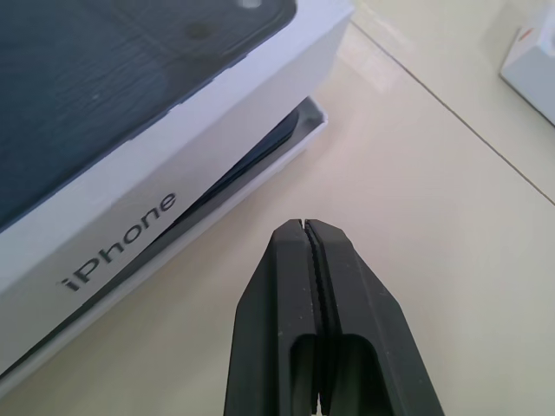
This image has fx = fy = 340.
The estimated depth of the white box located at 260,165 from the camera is 5 inches.
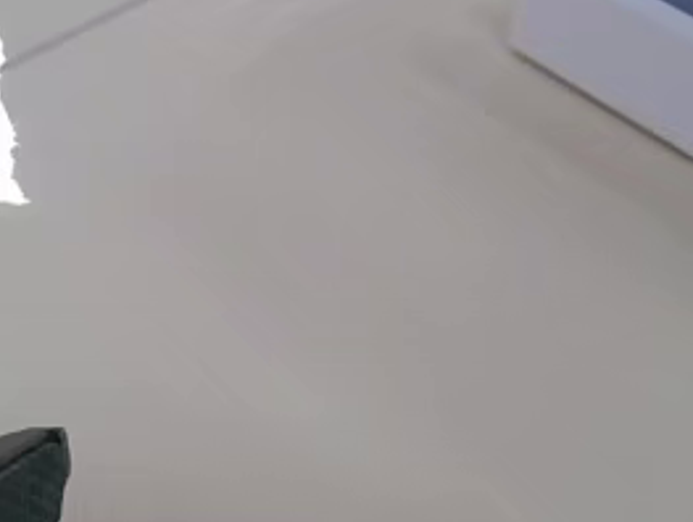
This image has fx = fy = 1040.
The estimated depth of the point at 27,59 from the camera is 10 inches.
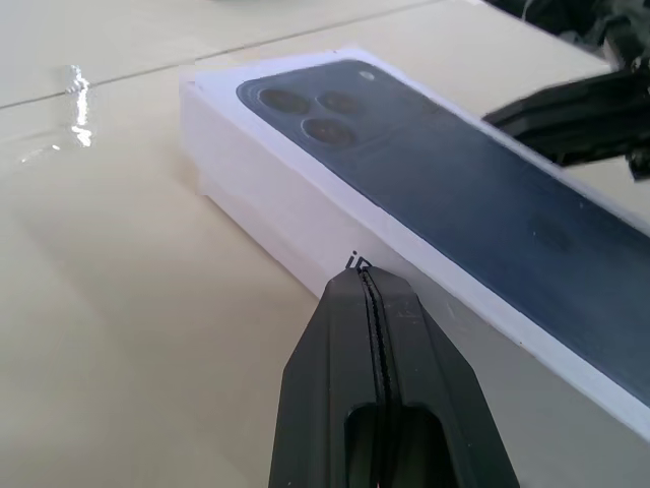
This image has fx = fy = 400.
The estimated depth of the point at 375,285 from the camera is 3 inches.
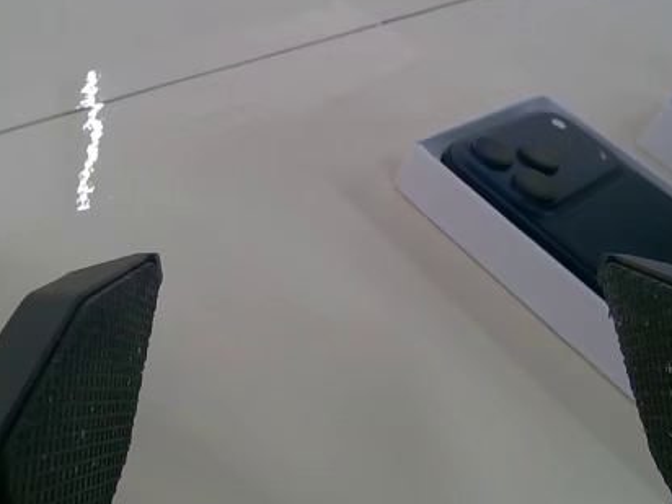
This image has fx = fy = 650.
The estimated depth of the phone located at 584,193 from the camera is 9 inches.
